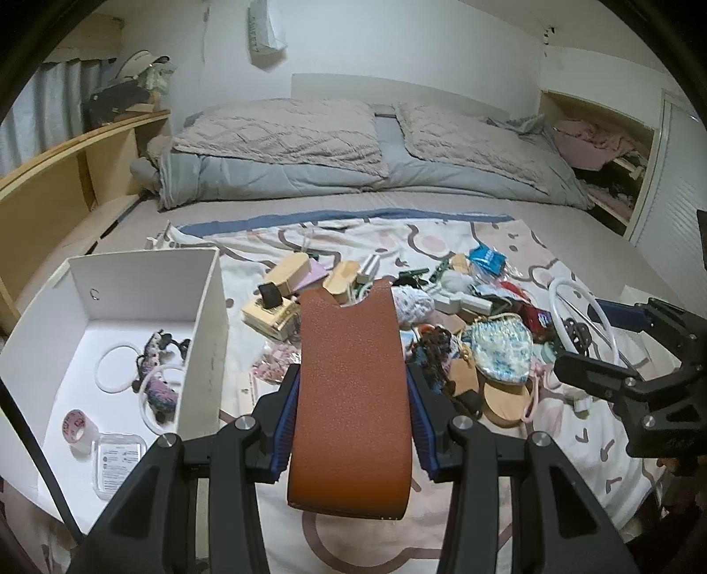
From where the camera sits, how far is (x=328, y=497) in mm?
76

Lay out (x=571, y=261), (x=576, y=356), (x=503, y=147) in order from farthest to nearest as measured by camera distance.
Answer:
1. (x=503, y=147)
2. (x=571, y=261)
3. (x=576, y=356)

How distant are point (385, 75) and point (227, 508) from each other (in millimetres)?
1346

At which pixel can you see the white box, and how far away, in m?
(206, 327), 0.216 m

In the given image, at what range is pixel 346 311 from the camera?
0.124 meters

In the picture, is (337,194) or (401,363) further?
(337,194)

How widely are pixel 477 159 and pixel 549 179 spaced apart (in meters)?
0.428

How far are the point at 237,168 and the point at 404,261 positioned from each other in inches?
21.46

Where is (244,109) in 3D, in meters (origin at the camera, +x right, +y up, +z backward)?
(-0.369, 0.666, -0.707)

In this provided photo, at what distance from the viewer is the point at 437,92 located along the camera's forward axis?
0.944m

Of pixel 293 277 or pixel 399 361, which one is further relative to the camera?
pixel 293 277

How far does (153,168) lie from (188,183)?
0.626 feet

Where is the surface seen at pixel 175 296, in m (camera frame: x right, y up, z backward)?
(-0.229, 0.008, -0.300)

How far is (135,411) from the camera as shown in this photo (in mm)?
212

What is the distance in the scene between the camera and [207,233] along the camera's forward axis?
0.487m

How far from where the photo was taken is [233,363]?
299 millimetres

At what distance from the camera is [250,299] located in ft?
1.268

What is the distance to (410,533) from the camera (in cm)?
16.6

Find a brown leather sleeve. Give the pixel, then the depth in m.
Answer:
[351, 389], 0.101 m
